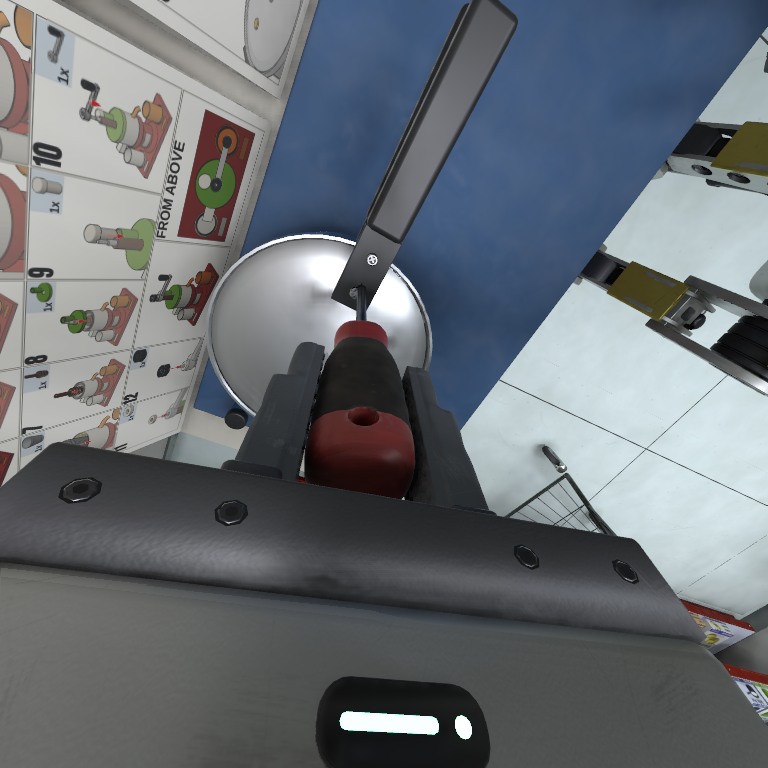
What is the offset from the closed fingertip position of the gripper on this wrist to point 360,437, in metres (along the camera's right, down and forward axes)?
(0.003, 0.017, -0.057)

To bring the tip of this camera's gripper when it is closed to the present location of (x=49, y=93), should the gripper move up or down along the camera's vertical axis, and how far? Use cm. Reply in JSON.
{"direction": "up", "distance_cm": 16.8}

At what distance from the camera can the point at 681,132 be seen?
36.2 cm

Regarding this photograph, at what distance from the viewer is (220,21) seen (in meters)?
0.26

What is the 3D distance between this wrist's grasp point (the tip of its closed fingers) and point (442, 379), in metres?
0.35

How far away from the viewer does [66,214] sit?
0.843 feet

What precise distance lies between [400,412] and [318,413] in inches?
0.96

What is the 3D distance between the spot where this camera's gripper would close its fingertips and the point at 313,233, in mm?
187

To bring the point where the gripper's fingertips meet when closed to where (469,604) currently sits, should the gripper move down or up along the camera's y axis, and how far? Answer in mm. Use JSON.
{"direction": "down", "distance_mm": 36}

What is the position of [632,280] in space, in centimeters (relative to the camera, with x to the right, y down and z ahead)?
(45.6, -19.0, 66.7)

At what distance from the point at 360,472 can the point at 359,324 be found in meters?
0.09

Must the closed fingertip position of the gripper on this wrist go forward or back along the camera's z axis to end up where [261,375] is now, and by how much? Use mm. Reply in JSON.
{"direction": "forward", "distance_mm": 188}

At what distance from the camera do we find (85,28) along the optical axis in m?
0.21

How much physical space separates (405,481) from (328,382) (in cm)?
4.2

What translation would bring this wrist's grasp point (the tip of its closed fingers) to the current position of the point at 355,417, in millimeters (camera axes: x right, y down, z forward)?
(1, 13, -45)

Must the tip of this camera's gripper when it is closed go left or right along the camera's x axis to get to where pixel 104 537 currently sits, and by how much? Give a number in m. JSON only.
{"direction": "left", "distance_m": 0.027}

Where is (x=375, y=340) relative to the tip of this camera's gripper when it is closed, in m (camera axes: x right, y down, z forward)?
(0.006, -0.015, 0.005)

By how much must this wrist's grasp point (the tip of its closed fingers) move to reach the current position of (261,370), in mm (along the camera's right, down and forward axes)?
(-104, -9, 185)

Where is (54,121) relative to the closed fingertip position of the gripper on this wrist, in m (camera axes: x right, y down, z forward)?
(-0.193, -0.158, 0.071)

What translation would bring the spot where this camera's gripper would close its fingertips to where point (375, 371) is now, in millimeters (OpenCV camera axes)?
(7, -1, -27)
